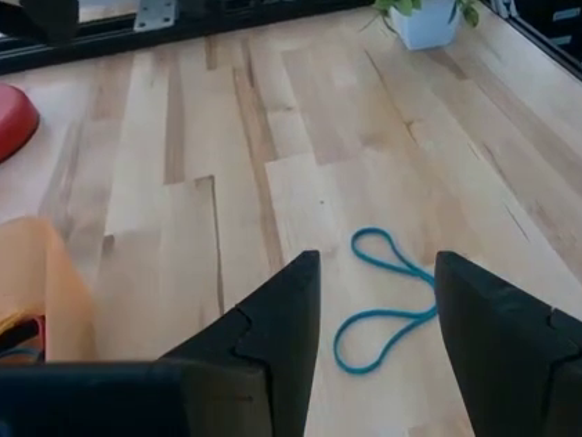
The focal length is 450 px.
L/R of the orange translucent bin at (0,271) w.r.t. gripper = Left.
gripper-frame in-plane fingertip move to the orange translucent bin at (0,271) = Left 21.7 centimetres, down 8.3 centimetres.
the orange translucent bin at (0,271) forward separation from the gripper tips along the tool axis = 14.1 centimetres.
